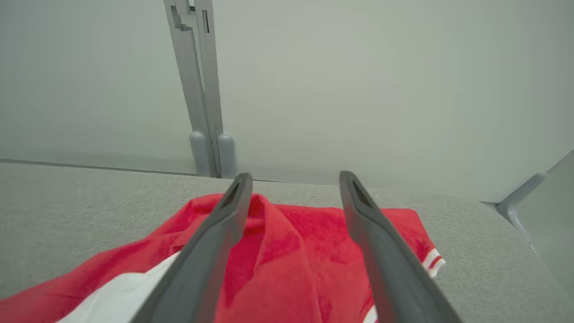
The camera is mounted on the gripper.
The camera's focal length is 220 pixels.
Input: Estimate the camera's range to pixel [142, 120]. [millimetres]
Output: I'd say 513 mm.
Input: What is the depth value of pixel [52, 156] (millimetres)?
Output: It's 582 mm away.
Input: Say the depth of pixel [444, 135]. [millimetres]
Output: That's 554 mm.
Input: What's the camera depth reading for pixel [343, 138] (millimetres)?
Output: Roughly 557 mm.
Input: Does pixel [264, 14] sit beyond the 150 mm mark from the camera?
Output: yes
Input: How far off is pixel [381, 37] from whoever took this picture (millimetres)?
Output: Depth: 401 mm.
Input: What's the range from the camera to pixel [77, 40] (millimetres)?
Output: About 390 mm.
